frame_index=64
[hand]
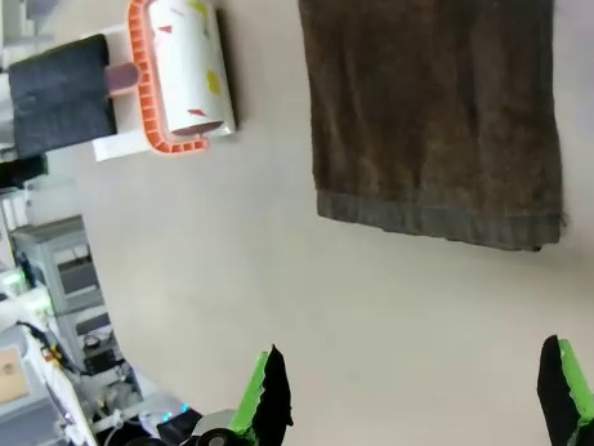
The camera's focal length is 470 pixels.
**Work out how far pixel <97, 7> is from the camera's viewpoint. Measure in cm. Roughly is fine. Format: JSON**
{"estimate_cm": 52}

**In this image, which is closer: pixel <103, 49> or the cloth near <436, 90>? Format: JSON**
{"estimate": "cloth near <436, 90>"}

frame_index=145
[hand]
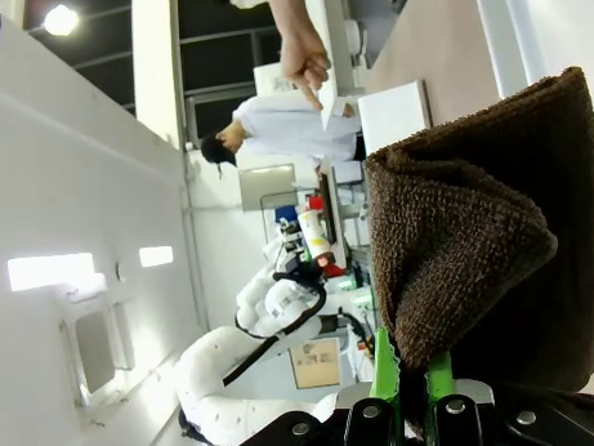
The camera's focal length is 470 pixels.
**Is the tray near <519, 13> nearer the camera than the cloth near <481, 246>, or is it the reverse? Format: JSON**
{"estimate": "cloth"}

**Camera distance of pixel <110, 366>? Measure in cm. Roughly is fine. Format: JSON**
{"estimate_cm": 307}

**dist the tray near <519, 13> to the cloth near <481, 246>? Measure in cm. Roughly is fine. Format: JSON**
{"estimate_cm": 36}

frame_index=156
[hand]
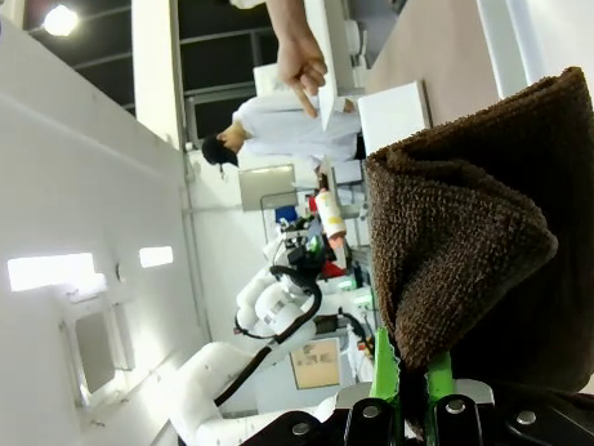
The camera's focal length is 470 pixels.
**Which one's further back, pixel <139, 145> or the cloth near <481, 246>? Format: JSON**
{"estimate": "pixel <139, 145>"}

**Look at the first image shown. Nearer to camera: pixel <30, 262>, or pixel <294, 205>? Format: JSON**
{"estimate": "pixel <294, 205>"}

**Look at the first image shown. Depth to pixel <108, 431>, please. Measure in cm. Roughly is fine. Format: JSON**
{"estimate_cm": 193}

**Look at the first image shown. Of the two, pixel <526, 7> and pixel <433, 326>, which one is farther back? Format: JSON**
{"estimate": "pixel <433, 326>"}

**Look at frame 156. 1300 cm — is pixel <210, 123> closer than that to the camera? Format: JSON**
{"estimate": true}

